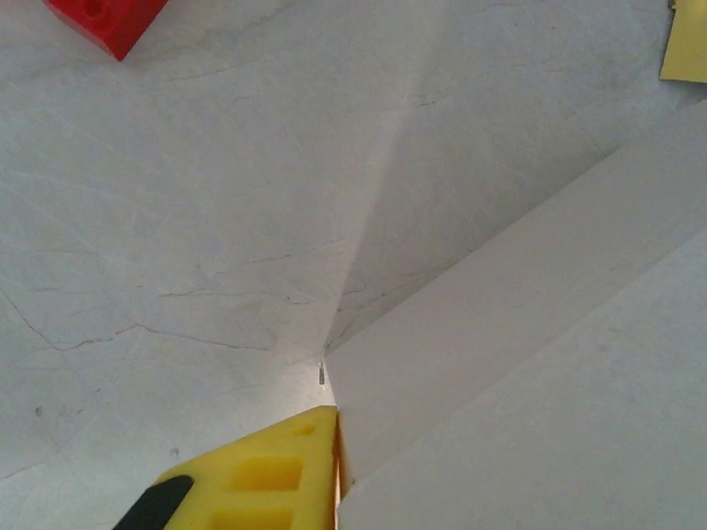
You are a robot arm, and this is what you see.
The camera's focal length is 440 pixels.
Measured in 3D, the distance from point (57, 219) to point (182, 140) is 6.4 centimetres.
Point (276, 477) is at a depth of 7.2 centimetres.
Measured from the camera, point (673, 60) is 23.3 centimetres away.
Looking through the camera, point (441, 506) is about 5.8 centimetres away.
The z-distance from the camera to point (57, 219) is 18.9 centimetres.
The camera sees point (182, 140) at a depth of 19.7 centimetres.
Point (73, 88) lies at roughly 18.9 centimetres from the camera.
